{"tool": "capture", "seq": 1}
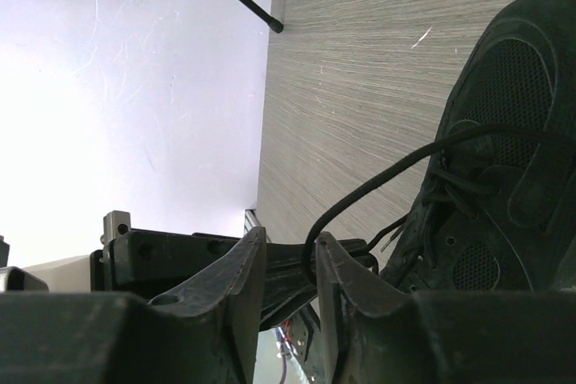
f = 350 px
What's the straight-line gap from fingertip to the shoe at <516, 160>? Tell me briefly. It measures 4.0 in.
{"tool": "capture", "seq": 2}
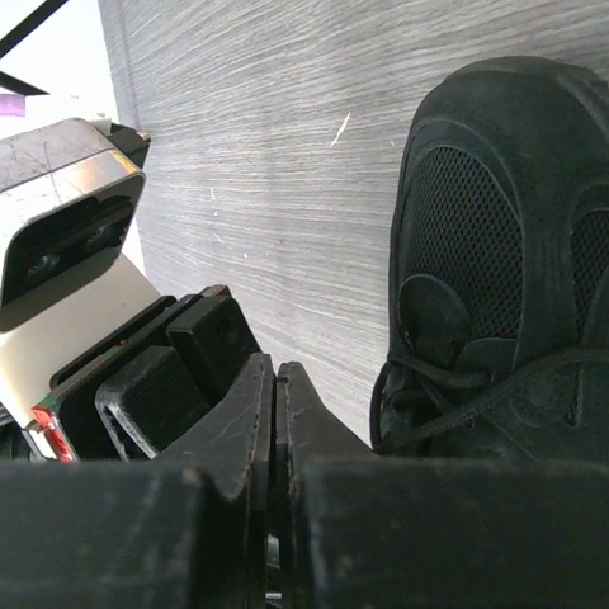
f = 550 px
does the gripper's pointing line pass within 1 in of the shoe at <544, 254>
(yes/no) No.
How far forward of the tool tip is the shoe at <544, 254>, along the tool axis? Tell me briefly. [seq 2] About 0.8 in along the axis.
